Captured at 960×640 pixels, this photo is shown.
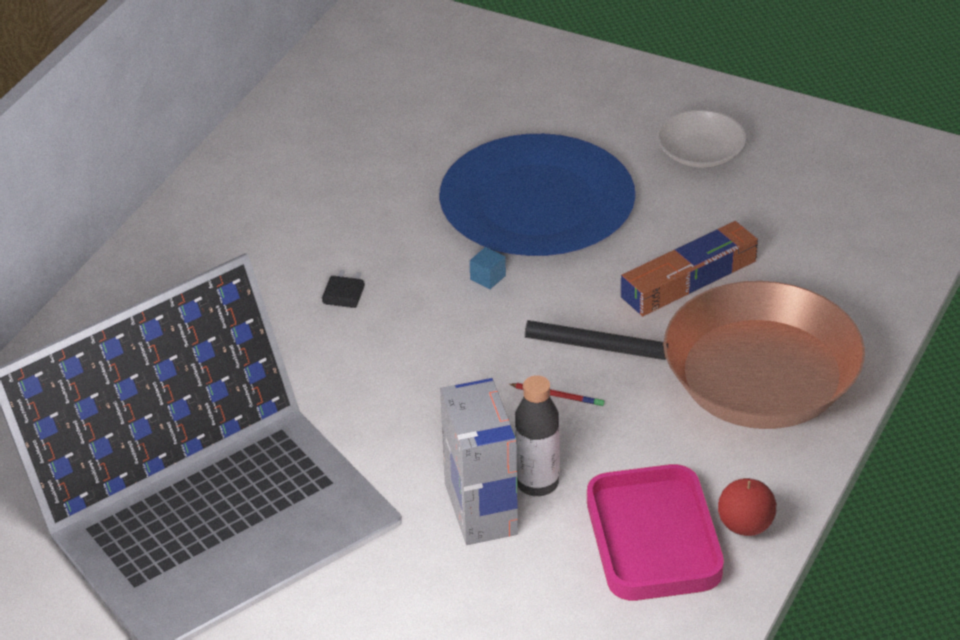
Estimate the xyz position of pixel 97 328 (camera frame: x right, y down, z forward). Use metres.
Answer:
(-0.429, 0.010, 2.566)

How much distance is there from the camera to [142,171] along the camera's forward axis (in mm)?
3015

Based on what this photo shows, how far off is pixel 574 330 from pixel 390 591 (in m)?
0.417

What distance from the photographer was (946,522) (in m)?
3.604

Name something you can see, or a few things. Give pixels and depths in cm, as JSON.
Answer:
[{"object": "pencil", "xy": [567, 395], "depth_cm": 273.6}, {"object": "plate", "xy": [537, 194], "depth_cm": 302.9}]

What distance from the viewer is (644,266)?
9.387 feet

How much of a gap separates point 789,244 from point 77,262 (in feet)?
3.004

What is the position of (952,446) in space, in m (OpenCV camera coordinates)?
(0.771, 0.206, 3.729)

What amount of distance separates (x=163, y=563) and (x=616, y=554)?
50.4 cm

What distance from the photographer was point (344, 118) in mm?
3171

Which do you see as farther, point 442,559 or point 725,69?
point 725,69

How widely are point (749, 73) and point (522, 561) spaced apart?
84.98 inches

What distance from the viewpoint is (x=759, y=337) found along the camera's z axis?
110.62 inches

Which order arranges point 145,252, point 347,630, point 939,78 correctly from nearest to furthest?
point 347,630 → point 145,252 → point 939,78

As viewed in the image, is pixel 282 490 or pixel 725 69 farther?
pixel 725 69

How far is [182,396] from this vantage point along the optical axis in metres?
2.637

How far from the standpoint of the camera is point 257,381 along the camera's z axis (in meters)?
2.685

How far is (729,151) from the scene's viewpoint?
308.3 cm
